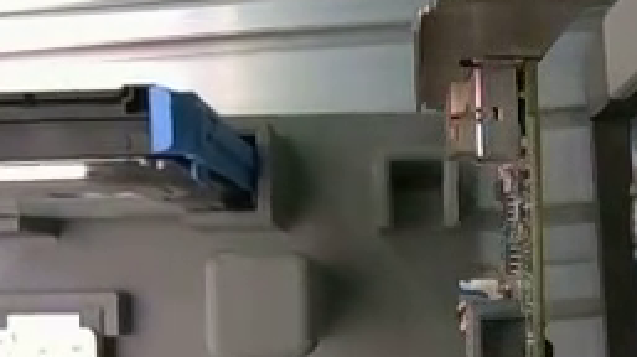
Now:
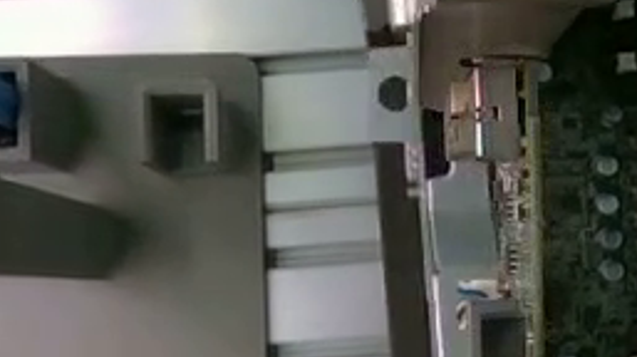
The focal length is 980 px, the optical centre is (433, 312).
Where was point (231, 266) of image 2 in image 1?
[447, 323]
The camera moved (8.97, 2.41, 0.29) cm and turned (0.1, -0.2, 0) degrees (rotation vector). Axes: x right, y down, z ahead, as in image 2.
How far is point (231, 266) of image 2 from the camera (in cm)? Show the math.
Match in image 1: (447, 323)
Lens distortion: small
Corrected for the turn = (447, 323) rotated by (-0.1, 0.2, 0) degrees = (450, 325)
Shift in x = 450 - 231 = 219 px
Pixels from centre = 450 - 433 = 17 px
Depth = (focal length · move right - pixels from centre · move ahead) / shift = (980 · 8.97 - 17 · 0.29) / 219 = (8790.6 - 4.93) / 219 = 8785.67 / 219 = 40.1 cm
